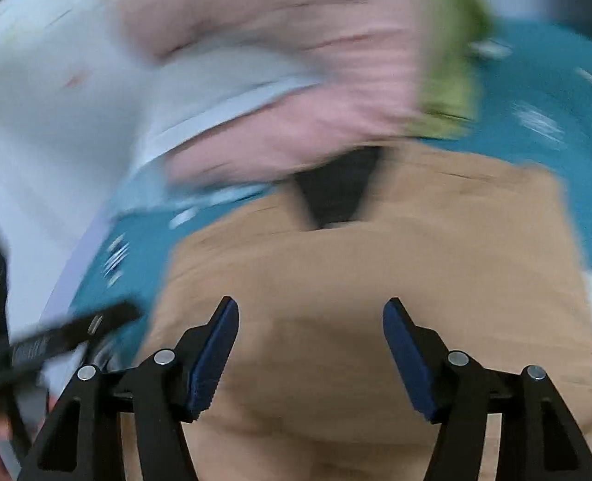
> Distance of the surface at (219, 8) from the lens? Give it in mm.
238 mm, roughly.
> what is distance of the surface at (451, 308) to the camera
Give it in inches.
Looks like 6.6 in.
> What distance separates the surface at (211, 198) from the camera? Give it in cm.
Around 45.2 cm.
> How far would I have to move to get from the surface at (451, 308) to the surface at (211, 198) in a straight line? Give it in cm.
Somewhere around 39.2 cm.
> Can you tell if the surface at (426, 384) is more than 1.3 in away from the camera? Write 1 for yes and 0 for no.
1
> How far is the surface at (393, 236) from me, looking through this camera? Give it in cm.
Somewhere near 22.6 cm.
